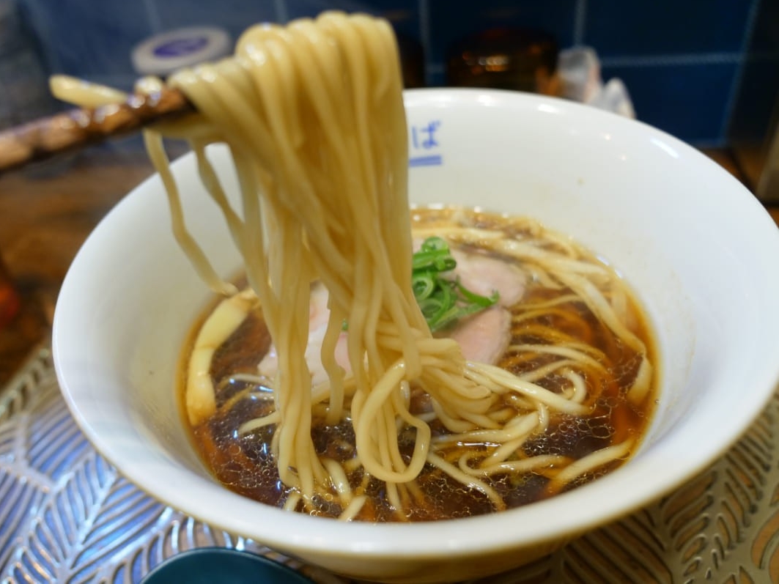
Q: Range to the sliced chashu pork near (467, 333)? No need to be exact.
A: 10 in
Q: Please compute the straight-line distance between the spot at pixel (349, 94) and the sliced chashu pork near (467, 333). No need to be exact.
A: 4 in
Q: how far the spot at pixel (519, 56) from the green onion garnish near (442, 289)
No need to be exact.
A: 5 in
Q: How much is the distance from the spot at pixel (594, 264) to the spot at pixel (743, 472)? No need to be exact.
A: 3 in
